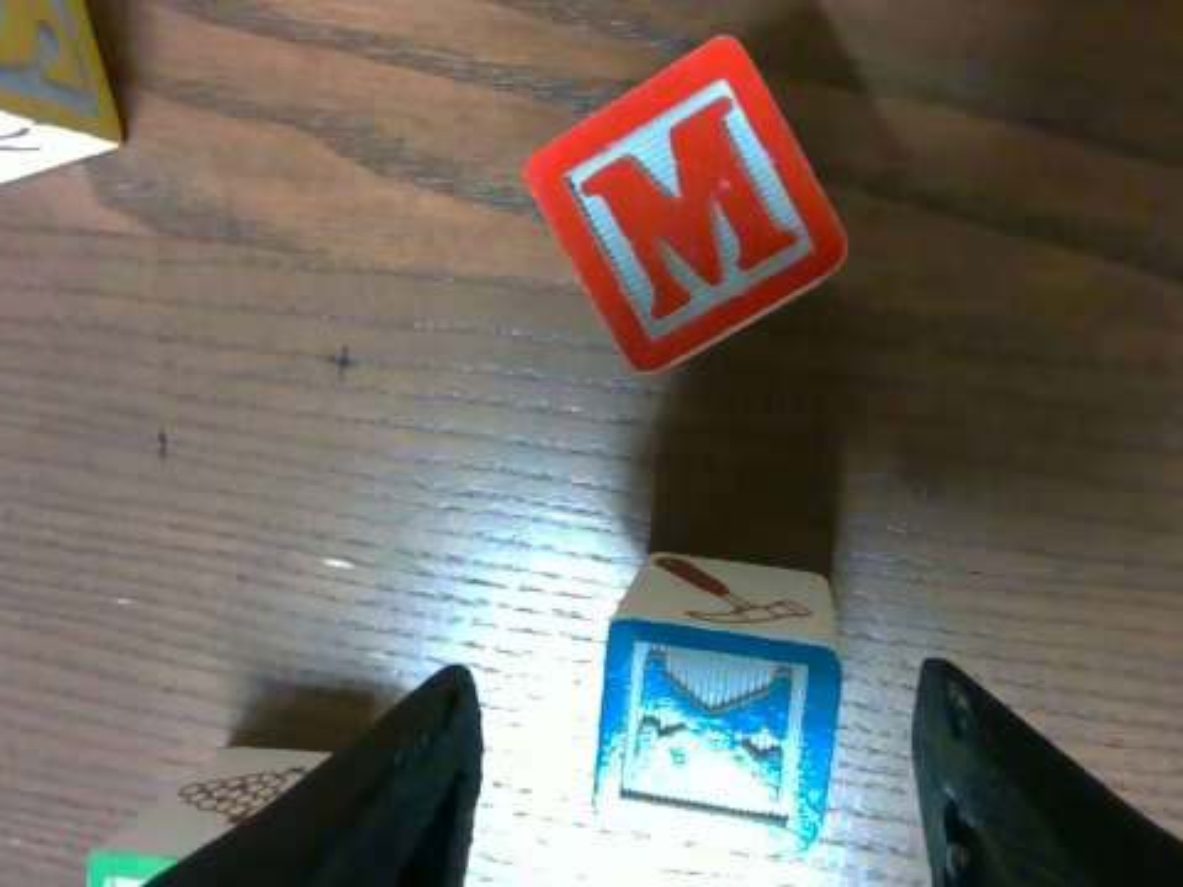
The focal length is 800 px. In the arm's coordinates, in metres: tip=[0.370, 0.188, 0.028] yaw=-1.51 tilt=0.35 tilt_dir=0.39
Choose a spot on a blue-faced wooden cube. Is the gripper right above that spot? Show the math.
Blue-faced wooden cube: pixel (720, 673)
Spot straight below the gripper: (688, 707)
Offset right in the image ≈ 0.004 m
Offset up in the image ≈ 0.004 m
Image right, in the arm's axes = (cos(yaw), sin(yaw)) = (cos(-1.51), sin(-1.51)) = (0.061, -0.998)
Image up, in the arm's axes = (-sin(yaw), cos(yaw)) = (0.998, 0.061)
Move = offset right * image right + offset up * image up = 0.004 * (0.061, -0.998) + 0.004 * (0.998, 0.061) = (0.004, -0.004) m
Goal = tip + move = (0.370, 0.188) + (0.004, -0.004) = (0.374, 0.184) m
Distance to move = sqrt(0.004^2 + (-0.004)^2) = 0.006 m
Lined up (within 0.02 m)? 0.006 < 0.02, so yes
